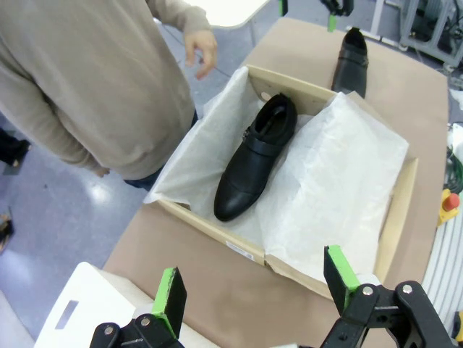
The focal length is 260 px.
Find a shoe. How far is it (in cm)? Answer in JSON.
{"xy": [244, 177], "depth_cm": 48.5}
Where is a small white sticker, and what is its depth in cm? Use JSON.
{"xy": [239, 249], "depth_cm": 40.0}
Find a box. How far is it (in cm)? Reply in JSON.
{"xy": [309, 97], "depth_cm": 50.4}
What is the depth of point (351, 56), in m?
0.538
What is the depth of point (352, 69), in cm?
54.5
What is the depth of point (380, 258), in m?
0.419
